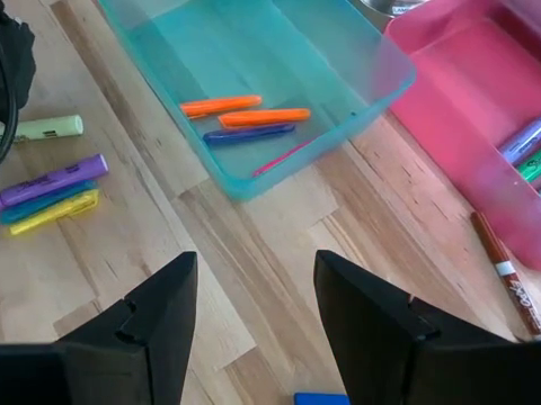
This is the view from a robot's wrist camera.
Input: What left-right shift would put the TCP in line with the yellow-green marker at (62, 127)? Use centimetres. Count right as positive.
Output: -16.5
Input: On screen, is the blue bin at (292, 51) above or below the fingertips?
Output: above
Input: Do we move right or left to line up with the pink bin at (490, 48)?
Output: right
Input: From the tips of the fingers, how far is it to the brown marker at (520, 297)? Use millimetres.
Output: 297
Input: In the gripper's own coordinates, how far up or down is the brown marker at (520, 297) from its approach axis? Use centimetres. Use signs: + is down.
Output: 11.8
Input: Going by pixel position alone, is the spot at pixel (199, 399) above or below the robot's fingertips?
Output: below
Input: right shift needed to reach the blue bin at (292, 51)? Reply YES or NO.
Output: YES
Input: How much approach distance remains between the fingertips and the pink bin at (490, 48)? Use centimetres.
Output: 31.8
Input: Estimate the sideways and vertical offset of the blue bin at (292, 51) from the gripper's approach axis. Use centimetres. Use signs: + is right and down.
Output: (6.0, -7.1)
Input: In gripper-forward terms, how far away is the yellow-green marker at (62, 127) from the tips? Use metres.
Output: 0.251
